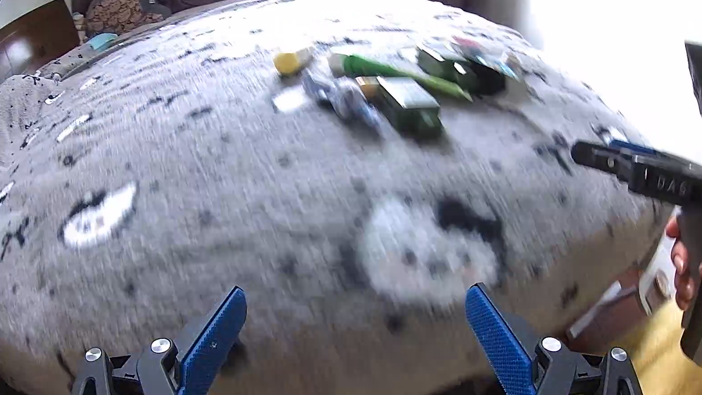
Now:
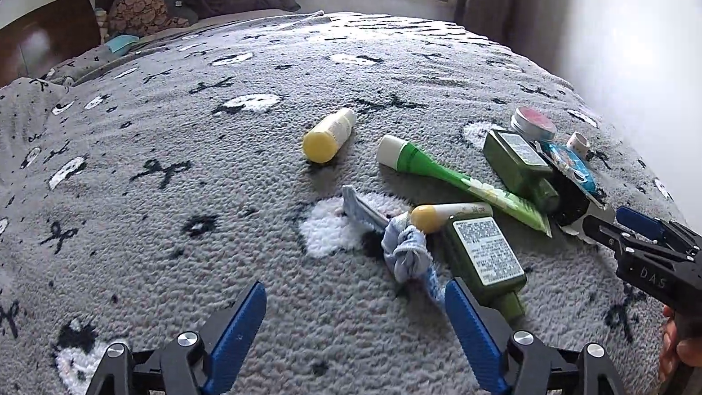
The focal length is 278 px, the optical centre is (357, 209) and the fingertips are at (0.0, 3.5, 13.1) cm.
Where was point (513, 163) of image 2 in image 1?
[435, 60]
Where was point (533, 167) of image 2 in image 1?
[451, 59]
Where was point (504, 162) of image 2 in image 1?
[430, 63]
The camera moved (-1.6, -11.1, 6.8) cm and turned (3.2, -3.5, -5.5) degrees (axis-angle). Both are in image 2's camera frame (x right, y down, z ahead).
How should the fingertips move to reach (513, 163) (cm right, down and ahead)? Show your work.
In image 1: (435, 60)
Lens distortion: too large to triangulate
Depth by eye ≈ 22.7 cm
Right of the camera ≈ 14.5 cm
Down from the camera ≈ -4.3 cm
Offset = (right, down, depth) - fingertips = (14.5, -4.3, 22.7) - (0.0, 3.5, 13.1) = (14.5, -7.8, 9.6) cm
Would closing now pinch that exact spot? no
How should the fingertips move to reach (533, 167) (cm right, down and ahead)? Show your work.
In image 1: (451, 59)
Lens distortion: too large to triangulate
Depth by eye ≈ 21.4 cm
Right of the camera ≈ 16.0 cm
Down from the camera ≈ -3.9 cm
Offset = (right, down, depth) - fingertips = (16.0, -3.9, 21.4) - (0.0, 3.5, 13.1) = (16.0, -7.4, 8.3) cm
Would closing now pinch that exact spot? no
